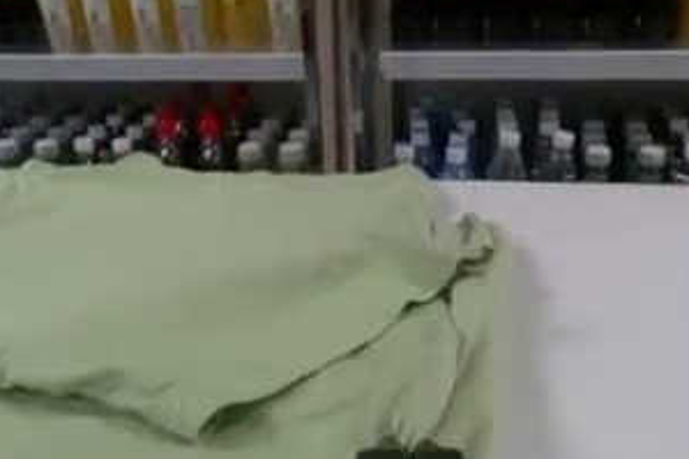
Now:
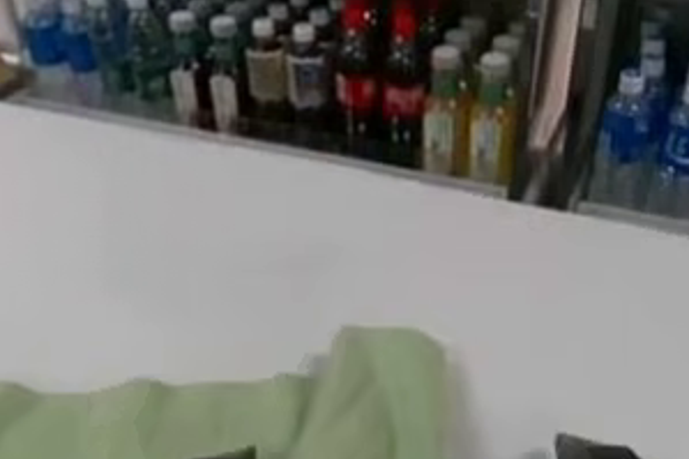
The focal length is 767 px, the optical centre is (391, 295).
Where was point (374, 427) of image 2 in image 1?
[185, 281]
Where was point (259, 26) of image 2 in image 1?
[80, 143]
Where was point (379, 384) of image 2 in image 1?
[186, 264]
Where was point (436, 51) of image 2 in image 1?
[241, 147]
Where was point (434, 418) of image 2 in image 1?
[223, 273]
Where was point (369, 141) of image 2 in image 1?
hidden
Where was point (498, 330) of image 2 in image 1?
[264, 233]
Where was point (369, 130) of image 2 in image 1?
hidden
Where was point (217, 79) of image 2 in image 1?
hidden
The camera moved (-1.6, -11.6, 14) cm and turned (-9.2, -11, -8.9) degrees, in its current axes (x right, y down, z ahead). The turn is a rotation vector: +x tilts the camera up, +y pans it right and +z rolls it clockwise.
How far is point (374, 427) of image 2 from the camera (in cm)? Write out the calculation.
In image 1: (185, 281)
Lens distortion: small
Corrected for the turn = (185, 281) rotated by (9.2, 11, 8.9) degrees = (348, 139)
Parallax in y = 139 − 427 = -288 px
Pixels from centre = 139 − 295 = -156 px
Depth = (focal length × move down − pixels from centre × move ahead) / parallax = (767 × (-11.6) − (-156) × 14) / (-288) = (-8897.2 − (-2184)) / (-288) = -6713.2 / (-288) = 23.3 cm
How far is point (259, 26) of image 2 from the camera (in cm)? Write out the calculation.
In image 1: (80, 143)
Lens distortion: small
Corrected for the turn = (80, 143) rotated by (9.2, 11, 8.9) degrees = (266, -14)
Parallax in y = -14 − 26 = -40 px
Pixels from centre = -14 − 295 = -309 px
Depth = (focal length × move down − pixels from centre × move ahead) / parallax = (767 × (-11.6) − (-309) × 14) / (-40) = (-8897.2 − (-4326)) / (-40) = -4571.2 / (-40) = 114.3 cm
